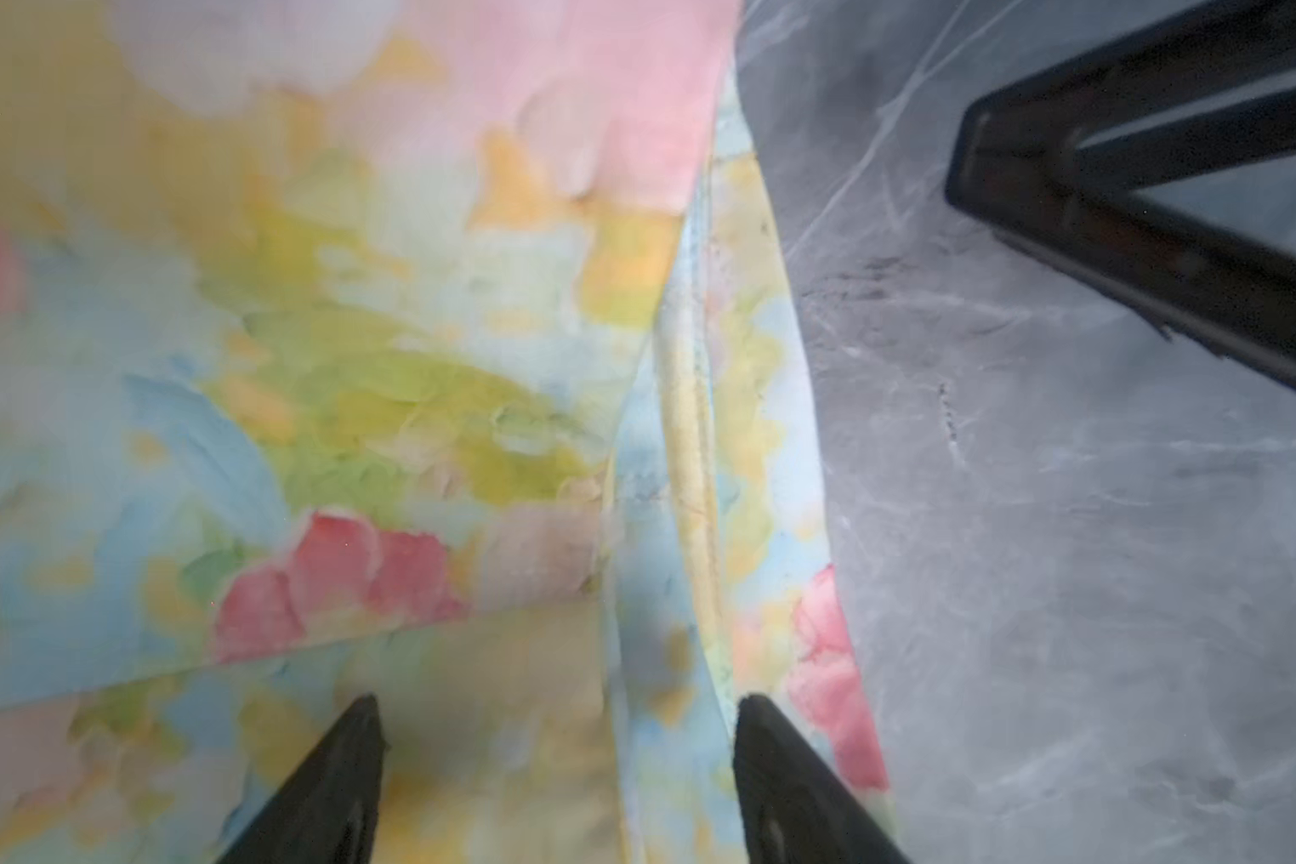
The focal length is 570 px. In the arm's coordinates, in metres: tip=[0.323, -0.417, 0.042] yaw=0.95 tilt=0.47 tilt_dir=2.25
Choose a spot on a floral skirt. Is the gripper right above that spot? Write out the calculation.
Floral skirt: at (210, 301)
Going straight down, the gripper lands at: (545, 678)
Gap right in the image ~ -0.056 m
Gap up in the image ~ 0.067 m
Image right, in the arm's axes = (cos(yaw), sin(yaw)) = (cos(0.95), sin(0.95)) = (0.582, 0.813)
Image up, in the arm's axes = (-sin(yaw), cos(yaw)) = (-0.813, 0.582)
Move = gap right * image right + gap up * image up = -0.056 * (0.582, 0.813) + 0.067 * (-0.813, 0.582) = (-0.087, -0.007) m
Goal = tip + move = (0.323, -0.417) + (-0.087, -0.007) = (0.236, -0.424) m
Distance to move = sqrt((-0.087)**2 + (-0.007)**2) = 0.087 m
Lined up (within 0.02 m)? 0.087 >= 0.02, so no
